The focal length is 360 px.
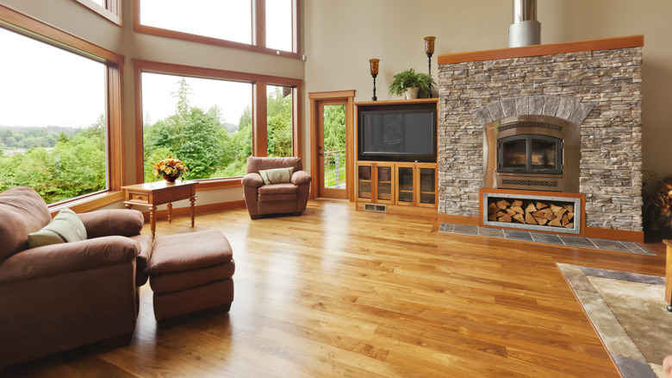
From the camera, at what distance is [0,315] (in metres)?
1.69

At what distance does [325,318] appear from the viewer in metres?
2.33

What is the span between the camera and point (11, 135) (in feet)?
10.9

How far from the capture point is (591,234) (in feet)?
13.8

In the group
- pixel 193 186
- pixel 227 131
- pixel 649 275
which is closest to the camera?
pixel 649 275

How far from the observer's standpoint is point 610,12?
15.1ft

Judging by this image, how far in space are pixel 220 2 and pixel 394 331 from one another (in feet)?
19.6

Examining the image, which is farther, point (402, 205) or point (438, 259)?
point (402, 205)

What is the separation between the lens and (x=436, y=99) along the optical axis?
5270mm

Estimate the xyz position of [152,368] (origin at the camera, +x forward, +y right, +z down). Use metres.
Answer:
(1.82, -0.93, 0.91)

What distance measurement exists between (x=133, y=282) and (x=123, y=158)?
356 cm

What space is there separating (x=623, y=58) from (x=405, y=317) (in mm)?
3880

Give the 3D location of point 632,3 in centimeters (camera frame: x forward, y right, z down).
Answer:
(450, 373, -232)

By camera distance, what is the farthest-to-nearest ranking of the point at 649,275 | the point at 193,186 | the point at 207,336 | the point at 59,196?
the point at 193,186 > the point at 59,196 > the point at 649,275 > the point at 207,336

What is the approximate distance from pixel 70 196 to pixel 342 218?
341cm

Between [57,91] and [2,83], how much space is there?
2.25 feet

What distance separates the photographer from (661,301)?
8.21 ft

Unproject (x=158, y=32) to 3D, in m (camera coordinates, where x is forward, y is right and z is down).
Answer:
(5.23, -2.60, -2.28)

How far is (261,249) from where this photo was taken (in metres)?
3.81

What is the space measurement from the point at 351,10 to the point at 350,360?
6136mm

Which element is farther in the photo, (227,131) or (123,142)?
(227,131)

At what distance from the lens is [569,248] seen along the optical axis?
3820 mm

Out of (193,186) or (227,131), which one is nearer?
(193,186)
